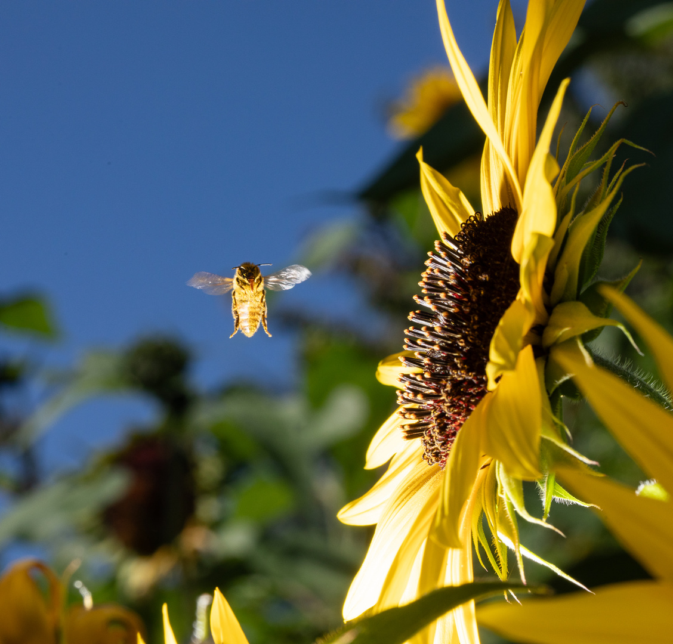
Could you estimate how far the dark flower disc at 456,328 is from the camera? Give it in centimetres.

Roughly 22.7 centimetres.

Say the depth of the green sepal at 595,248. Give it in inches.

Maybe 7.7 inches.

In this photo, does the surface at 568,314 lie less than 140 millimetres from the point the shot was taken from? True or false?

false

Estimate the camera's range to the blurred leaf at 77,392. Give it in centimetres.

Estimated at 49.8 centimetres.

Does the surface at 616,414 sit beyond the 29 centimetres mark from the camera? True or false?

false

